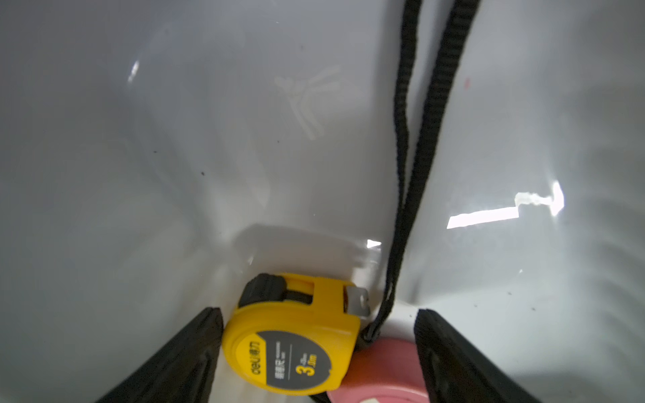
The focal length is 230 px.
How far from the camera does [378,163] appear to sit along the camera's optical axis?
76mm

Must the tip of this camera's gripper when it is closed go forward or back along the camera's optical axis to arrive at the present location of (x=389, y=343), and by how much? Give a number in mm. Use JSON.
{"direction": "forward", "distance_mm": 18}

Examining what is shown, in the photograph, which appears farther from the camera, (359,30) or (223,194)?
(223,194)

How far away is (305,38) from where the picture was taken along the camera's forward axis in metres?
0.063

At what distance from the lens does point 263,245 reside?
0.103 meters

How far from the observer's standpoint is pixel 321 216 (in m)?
0.090

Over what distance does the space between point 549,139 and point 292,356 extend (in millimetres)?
108

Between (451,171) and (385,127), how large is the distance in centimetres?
2.6

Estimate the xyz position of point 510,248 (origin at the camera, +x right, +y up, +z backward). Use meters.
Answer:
(0.068, -0.018, -0.081)

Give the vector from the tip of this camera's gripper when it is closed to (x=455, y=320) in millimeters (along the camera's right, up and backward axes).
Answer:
(61, -2, -6)

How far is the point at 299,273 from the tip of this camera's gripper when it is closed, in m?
0.022

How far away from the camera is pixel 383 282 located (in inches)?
3.89

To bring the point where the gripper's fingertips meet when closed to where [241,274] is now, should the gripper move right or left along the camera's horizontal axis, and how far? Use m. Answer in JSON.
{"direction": "left", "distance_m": 0.039}

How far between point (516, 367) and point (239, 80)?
0.540 feet

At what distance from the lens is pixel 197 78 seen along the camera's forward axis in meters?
0.073

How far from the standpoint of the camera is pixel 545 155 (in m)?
0.065

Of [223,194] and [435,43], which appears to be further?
[223,194]

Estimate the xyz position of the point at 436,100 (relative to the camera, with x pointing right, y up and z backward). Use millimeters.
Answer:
(33, 25, -64)

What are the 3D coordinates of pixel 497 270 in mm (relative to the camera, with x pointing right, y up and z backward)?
(68, -27, -86)

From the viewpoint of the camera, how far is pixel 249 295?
0.090 metres

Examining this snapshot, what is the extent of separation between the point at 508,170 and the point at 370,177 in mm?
41

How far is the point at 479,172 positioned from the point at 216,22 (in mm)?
90

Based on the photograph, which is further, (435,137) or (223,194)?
(223,194)

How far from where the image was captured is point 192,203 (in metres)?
0.099
